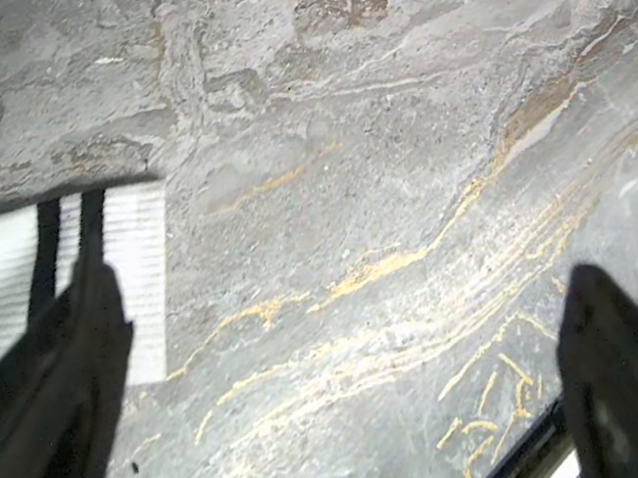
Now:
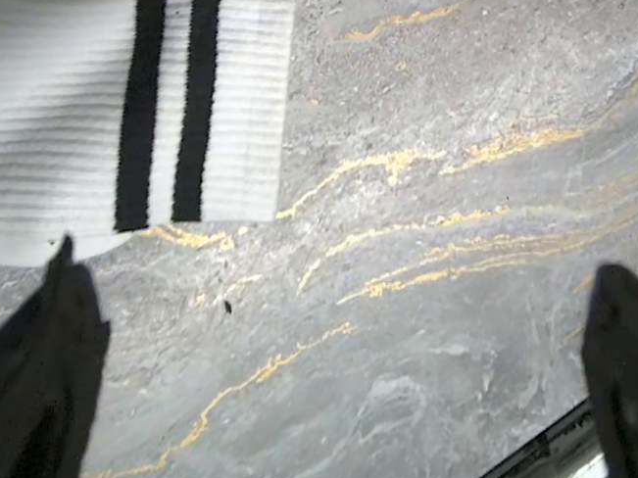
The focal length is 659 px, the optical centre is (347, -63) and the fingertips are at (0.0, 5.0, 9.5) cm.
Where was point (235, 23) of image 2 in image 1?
[118, 215]
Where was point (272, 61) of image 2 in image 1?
[151, 241]
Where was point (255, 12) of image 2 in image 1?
[133, 203]
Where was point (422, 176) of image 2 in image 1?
[292, 317]
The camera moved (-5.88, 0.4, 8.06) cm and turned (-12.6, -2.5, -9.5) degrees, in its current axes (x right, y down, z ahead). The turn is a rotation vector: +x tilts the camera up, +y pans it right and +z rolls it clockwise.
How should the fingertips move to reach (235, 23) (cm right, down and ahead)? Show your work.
Same point in image 1: (118, 215)
Lens distortion: small
With the camera's turn undone = (118, 215) rotated by (12.6, 2.5, 9.5) degrees = (134, 19)
Shift in x = 134 − 235 = -101 px
Pixels from centre = 134 − 347 = -213 px
Depth = (focal length × move right − pixels from centre × move ahead) / shift = (659 × (-5.88) − (-213) × 8.06) / (-101) = (-3874.92 − (-1716.78)) / (-101) = -2158.14 / (-101) = 21.4 cm
Right of the camera ≈ -3.6 cm
Down from the camera ≈ 2.6 cm
Offset = (right, down, depth) − fingertips = (-3.6, 2.6, 21.4) − (0.0, 5.0, 9.5) = (-3.6, -2.4, 11.9) cm
Between the fingers? no
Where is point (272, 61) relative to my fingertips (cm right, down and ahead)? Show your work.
Same point in image 1: (151, 241)
Lens distortion: small
With the camera's turn undone = (151, 241) rotated by (12.6, 2.5, 9.5) degrees = (162, 47)
Shift in x = 162 − 272 = -110 px
Pixels from centre = 162 − 347 = -185 px
Depth = (focal length × move right − pixels from centre × move ahead) / shift = (659 × (-5.88) − (-185) × 8.06) / (-110) = (-3874.92 − (-1491.1)) / (-110) = -2383.82 / (-110) = 21.7 cm
Right of the camera ≈ -2.4 cm
Down from the camera ≈ 3.8 cm
Offset = (right, down, depth) − fingertips = (-2.4, 3.8, 21.7) − (0.0, 5.0, 9.5) = (-2.4, -1.2, 12.2) cm
Between the fingers? no
